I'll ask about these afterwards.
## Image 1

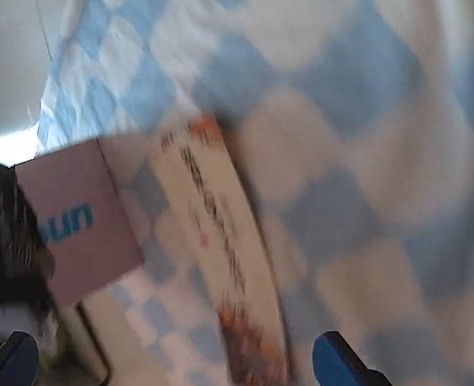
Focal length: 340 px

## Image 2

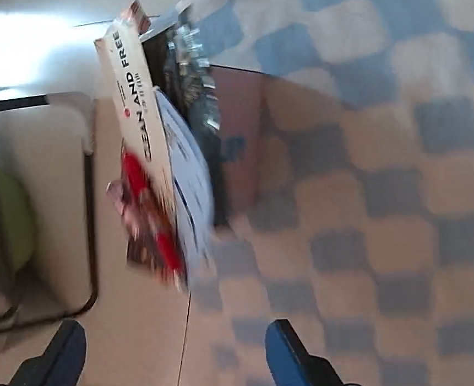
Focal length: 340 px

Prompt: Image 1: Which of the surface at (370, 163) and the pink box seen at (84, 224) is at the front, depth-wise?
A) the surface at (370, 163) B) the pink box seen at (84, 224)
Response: A

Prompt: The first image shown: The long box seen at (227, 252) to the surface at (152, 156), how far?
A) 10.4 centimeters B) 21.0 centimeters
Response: A

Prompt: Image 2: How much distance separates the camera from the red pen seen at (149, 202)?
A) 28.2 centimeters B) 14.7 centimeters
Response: A

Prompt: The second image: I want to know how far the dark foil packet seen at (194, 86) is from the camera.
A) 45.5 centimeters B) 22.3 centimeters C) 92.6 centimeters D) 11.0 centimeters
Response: B

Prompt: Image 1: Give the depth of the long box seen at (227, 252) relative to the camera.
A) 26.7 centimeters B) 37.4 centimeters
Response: A

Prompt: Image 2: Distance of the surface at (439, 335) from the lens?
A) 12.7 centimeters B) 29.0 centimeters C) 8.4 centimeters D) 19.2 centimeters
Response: B

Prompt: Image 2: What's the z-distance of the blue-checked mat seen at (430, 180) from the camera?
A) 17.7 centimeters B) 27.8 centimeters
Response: B

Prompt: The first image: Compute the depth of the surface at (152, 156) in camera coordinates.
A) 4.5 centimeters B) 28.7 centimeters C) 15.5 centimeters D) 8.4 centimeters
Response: B

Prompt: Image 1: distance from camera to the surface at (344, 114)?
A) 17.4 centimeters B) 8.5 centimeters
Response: A

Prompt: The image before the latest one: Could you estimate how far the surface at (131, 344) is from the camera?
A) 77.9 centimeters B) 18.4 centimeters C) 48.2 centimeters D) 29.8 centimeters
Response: C

